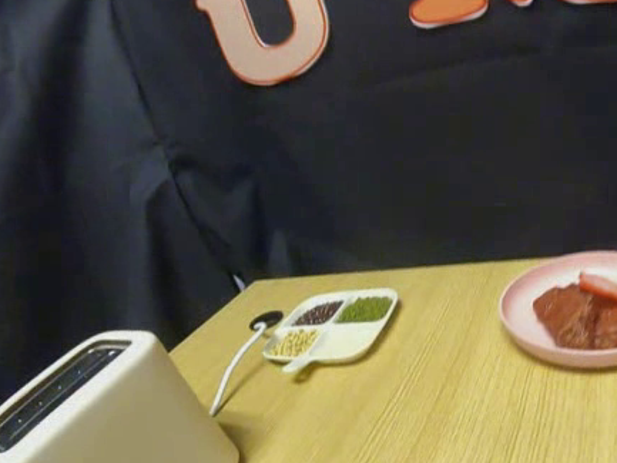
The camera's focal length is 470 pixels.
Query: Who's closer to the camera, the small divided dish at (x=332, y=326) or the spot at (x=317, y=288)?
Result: the small divided dish at (x=332, y=326)
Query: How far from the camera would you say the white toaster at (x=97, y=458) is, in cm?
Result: 26.3cm
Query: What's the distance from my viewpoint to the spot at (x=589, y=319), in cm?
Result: 36.5cm
